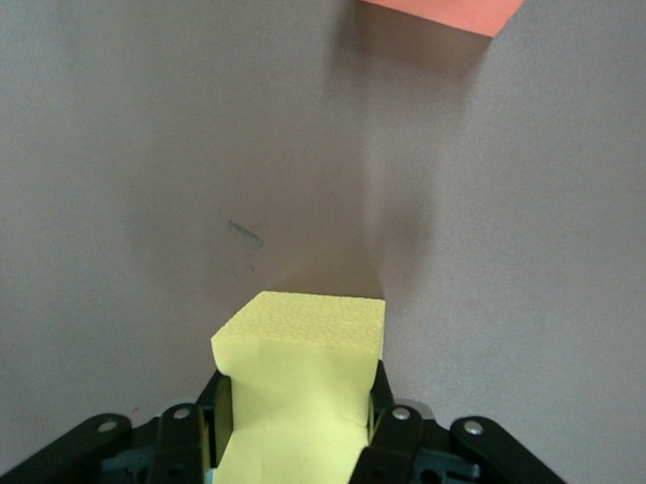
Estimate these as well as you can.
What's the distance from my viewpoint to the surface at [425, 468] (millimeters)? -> 105 millimeters.
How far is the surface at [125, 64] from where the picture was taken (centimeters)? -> 18.2 centimeters.
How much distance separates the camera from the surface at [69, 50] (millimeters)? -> 185 millimeters.
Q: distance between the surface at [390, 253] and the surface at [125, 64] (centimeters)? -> 15.3 centimeters.
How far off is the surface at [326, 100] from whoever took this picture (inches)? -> 6.8 inches.
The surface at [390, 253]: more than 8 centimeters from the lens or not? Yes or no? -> Yes.
